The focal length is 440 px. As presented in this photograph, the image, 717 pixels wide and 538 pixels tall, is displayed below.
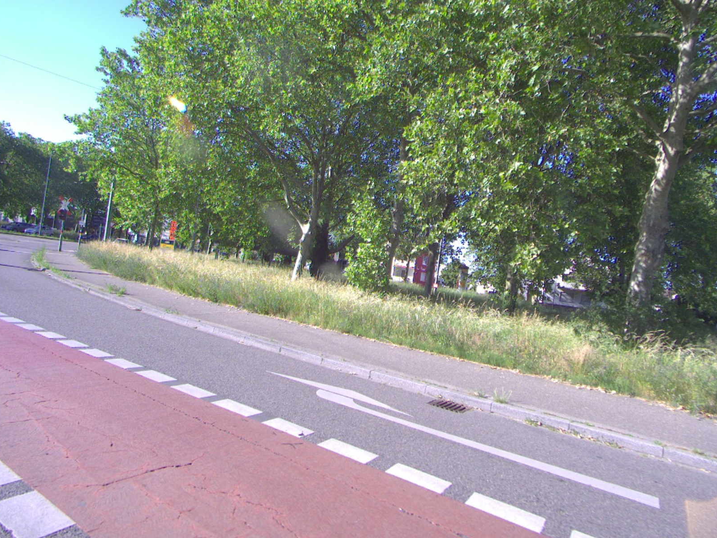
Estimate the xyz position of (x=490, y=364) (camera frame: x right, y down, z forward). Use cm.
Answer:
(255, 177, 833)

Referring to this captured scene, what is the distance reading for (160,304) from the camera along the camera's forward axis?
1227 cm

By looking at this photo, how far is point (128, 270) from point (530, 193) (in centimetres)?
1538

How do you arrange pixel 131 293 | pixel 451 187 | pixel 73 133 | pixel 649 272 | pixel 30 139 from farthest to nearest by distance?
pixel 30 139 > pixel 73 133 > pixel 131 293 > pixel 649 272 > pixel 451 187

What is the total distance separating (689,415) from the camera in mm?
6205

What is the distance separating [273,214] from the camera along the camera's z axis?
37.3 metres

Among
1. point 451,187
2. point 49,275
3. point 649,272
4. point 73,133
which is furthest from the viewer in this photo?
point 73,133

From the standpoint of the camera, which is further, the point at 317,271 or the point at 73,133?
the point at 317,271

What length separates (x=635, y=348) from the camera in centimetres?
951

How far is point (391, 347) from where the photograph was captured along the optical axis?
921 centimetres

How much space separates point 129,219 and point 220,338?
99.6 ft

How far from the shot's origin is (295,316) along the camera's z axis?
11631mm

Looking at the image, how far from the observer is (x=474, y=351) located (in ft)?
28.3

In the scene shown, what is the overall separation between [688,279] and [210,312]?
45072 mm

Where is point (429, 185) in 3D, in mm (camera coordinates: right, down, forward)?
(1651, -1855, 10224)

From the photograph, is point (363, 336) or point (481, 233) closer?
point (481, 233)

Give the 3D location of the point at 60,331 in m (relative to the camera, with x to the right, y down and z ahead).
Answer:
(-4.87, 1.00, 7.51)

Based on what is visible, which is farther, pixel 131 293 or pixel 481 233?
pixel 131 293

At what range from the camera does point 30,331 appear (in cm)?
727

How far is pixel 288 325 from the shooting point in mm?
10816

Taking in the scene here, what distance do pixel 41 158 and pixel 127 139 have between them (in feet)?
208

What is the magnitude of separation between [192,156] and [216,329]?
1660 centimetres

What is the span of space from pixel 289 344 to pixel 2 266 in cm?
1705
